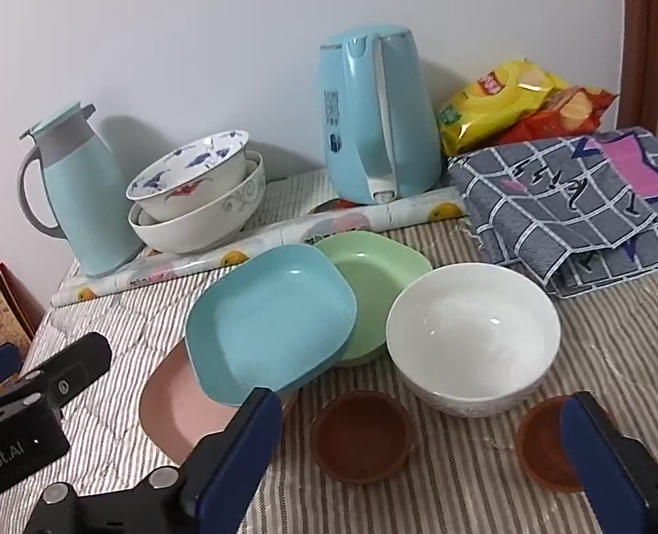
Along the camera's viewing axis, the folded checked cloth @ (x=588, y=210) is 35 cm out.
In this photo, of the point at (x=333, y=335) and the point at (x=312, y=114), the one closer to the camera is the point at (x=333, y=335).
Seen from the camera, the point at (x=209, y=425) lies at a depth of 33 cm.
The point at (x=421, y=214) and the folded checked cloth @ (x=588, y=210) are 18 cm apart.
